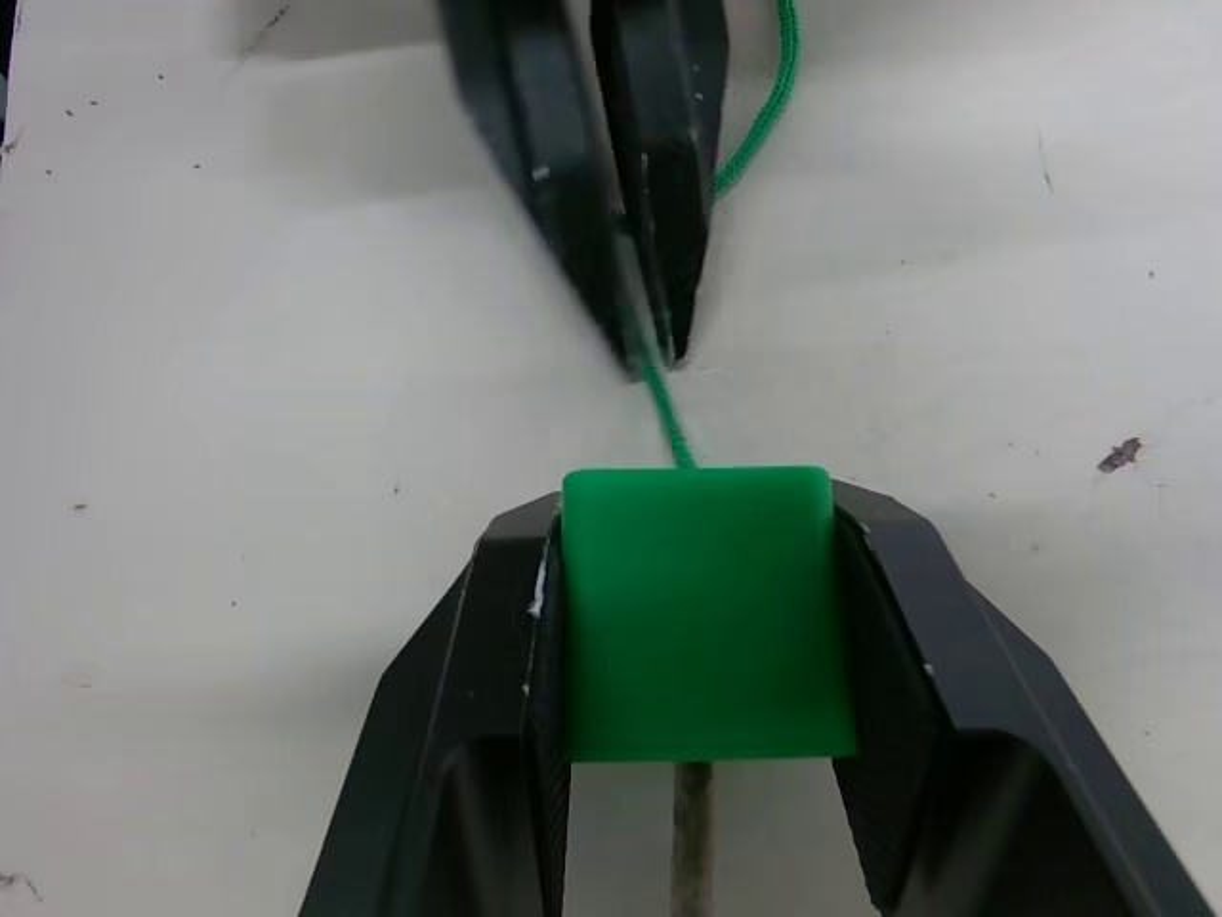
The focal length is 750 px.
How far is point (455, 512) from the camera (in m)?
0.10
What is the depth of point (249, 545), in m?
0.10
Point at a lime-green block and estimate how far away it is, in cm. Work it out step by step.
Location: (707, 644)
Opposite edges: (704, 470), (711, 758)
Span in pixels = √((711 − 704)² + (758 − 470)²) = 288 px
Physical span ≈ 2.9 cm
Depth = focal length × physical span ÷ span in pixels = 750 × 2.9 ÷ 288 = 7.6 cm
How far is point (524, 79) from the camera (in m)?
0.09
